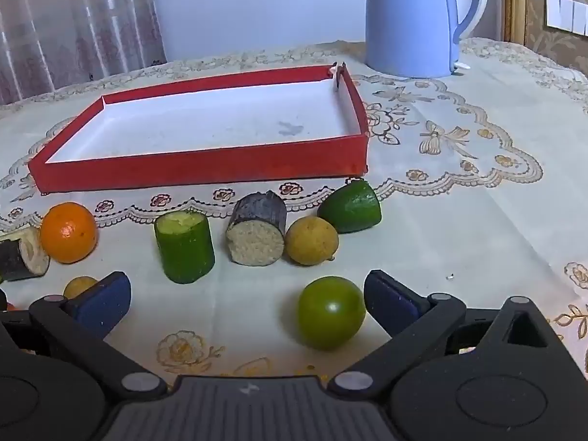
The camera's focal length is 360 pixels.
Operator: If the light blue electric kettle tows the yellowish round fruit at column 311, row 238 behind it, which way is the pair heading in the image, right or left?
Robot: right
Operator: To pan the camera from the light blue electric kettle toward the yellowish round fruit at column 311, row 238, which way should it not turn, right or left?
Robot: right
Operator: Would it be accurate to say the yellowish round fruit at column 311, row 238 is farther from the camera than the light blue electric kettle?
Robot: no
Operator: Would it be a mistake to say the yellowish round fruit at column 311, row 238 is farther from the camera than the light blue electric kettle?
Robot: yes
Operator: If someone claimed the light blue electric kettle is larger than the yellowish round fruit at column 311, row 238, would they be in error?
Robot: no
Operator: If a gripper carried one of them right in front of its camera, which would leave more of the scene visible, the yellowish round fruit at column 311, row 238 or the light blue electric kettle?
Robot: the yellowish round fruit
